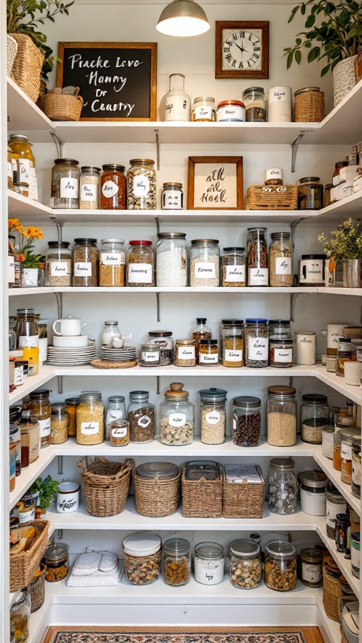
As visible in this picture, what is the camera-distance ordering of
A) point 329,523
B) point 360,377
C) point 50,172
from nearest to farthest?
point 360,377 < point 329,523 < point 50,172

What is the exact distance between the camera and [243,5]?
272cm

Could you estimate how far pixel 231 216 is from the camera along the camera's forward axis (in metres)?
2.56

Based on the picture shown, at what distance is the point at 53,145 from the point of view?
2.77m

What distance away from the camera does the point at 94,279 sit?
261 cm

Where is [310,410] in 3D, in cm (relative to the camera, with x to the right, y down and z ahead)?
(60, 41, 268)

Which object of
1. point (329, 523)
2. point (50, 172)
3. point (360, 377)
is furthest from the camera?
point (50, 172)

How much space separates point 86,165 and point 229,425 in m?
1.45

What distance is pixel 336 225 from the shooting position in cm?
275

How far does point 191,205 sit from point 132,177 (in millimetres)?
304

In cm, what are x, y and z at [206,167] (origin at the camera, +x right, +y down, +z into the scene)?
(12, -72, 271)

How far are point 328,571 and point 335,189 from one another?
5.11 ft

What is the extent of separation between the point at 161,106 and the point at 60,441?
5.34 ft

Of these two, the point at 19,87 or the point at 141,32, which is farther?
the point at 141,32

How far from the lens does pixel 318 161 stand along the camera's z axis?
9.08 ft

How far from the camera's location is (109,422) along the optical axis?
2688 mm

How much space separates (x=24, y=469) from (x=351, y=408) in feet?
4.48

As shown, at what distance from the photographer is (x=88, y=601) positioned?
2498 millimetres

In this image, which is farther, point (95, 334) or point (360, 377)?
point (95, 334)

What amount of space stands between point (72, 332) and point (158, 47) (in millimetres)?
1415

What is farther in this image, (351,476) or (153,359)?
(153,359)

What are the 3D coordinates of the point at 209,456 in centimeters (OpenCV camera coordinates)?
(13, 62, 262)

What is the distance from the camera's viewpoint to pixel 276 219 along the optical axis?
266 cm
